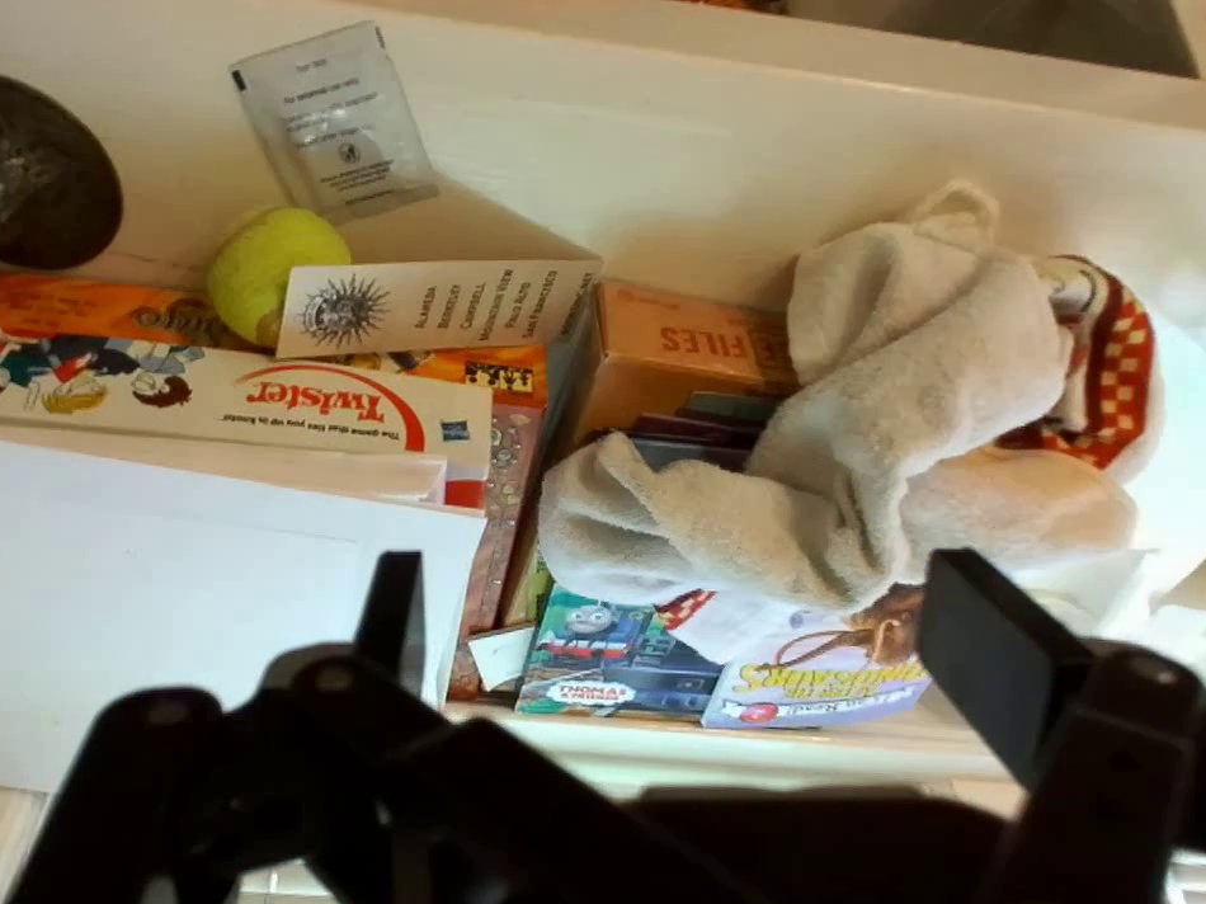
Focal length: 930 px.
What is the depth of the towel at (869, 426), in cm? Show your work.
Actual size ≈ 24.1 cm
Edge pixels: (539, 548), (1072, 352)
Size in the image = √((1072 - 539)² + (548 - 352)²) = 568 px
Distance = focal length · actual size / size in the image = 930 · 24.1 / 568 = 39.5 cm
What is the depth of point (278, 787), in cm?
11.2
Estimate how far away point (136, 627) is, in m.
0.431
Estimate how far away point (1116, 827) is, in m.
0.082
